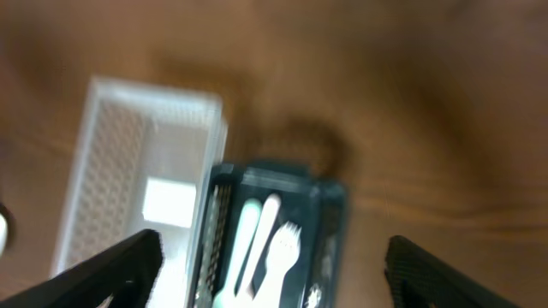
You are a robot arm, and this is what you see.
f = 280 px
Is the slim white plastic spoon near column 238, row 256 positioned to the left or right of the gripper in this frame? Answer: left
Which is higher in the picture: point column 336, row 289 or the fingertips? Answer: the fingertips
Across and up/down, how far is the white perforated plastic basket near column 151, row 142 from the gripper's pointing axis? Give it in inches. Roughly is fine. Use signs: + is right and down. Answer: -6, 2
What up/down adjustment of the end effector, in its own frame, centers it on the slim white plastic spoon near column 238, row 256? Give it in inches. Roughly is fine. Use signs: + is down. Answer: 7
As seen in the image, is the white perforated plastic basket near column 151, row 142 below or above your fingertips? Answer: above
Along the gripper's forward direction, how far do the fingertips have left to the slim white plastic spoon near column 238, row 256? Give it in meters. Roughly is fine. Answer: 0.17
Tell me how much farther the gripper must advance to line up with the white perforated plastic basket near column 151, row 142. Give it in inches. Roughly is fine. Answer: 9
